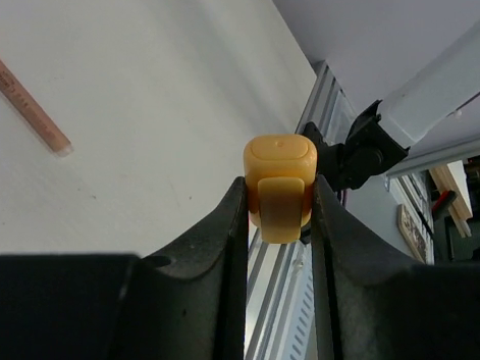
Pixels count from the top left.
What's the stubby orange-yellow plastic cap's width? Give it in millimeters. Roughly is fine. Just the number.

21

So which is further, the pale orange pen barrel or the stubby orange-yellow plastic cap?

pale orange pen barrel

